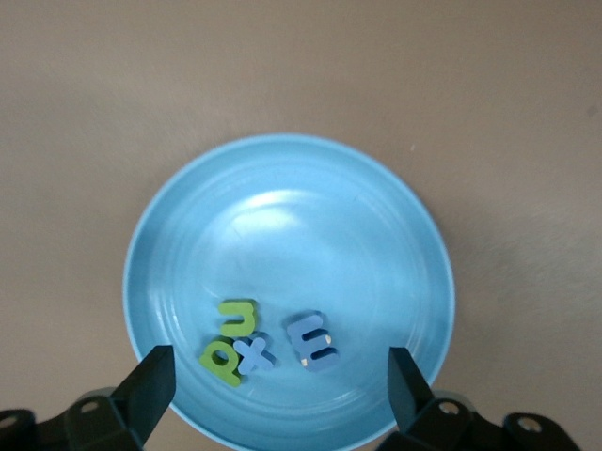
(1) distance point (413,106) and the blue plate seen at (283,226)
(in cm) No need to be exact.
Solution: around 11 cm
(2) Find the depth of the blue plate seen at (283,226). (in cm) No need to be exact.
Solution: around 23 cm
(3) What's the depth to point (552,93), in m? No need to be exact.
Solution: around 0.21 m
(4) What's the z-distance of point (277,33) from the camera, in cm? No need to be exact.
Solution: around 22 cm
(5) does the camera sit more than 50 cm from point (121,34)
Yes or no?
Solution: no
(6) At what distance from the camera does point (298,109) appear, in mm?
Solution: around 227 mm
